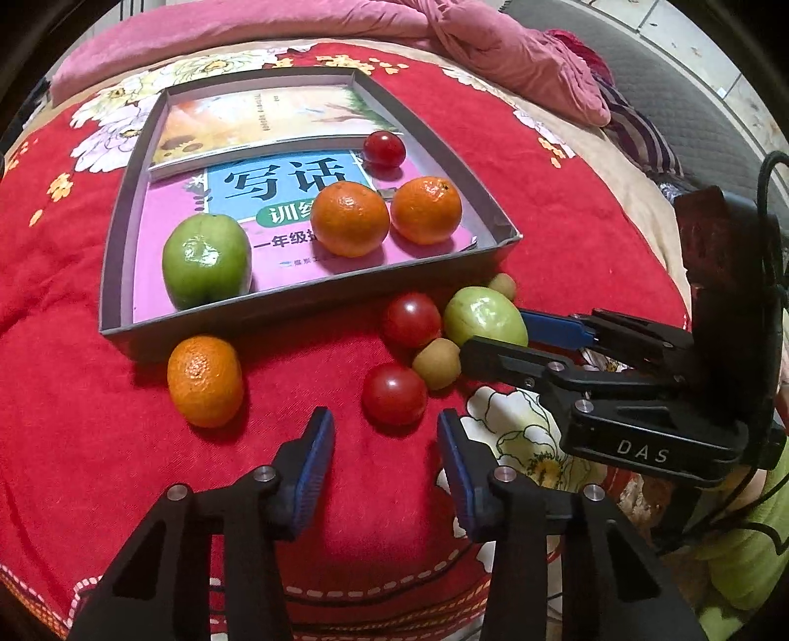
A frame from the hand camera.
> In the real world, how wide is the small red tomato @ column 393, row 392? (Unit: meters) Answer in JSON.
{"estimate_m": 0.030}
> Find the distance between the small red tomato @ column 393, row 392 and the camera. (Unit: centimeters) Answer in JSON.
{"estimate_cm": 13.0}
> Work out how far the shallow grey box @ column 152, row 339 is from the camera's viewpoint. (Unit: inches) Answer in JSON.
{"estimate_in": 3.9}
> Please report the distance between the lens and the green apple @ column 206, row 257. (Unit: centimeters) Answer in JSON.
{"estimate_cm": 10.2}
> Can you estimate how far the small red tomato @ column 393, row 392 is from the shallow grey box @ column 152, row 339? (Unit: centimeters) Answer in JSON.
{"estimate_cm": 10.8}
